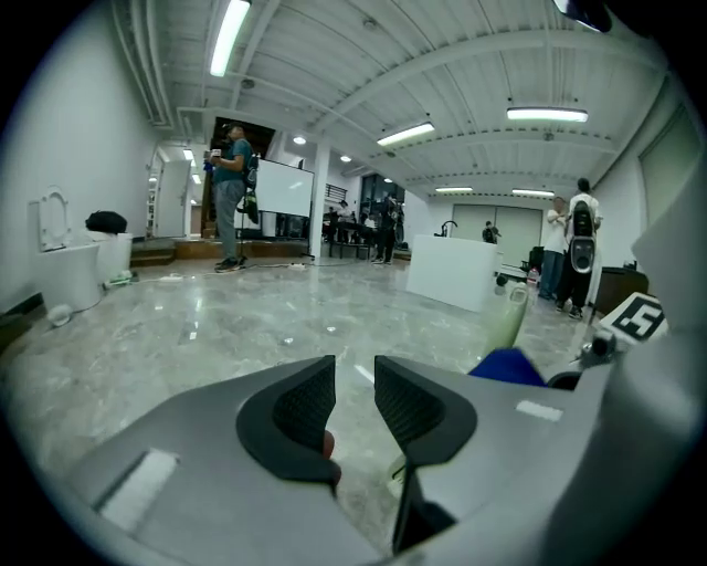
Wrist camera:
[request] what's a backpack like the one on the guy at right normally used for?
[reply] It's used for carrying belongings on your back.
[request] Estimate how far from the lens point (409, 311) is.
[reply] About 1.102 meters.
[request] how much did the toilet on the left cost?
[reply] can't tell from a photo
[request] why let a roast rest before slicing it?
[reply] Resting lets the juices settle back into the meat so less runs out when it's cut.
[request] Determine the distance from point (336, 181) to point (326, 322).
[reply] About 9.205 meters.
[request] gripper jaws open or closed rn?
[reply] open, with a gap between the jaws
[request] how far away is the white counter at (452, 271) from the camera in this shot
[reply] About 1.283 meters.
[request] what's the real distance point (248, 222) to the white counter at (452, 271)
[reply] About 3.926 meters.
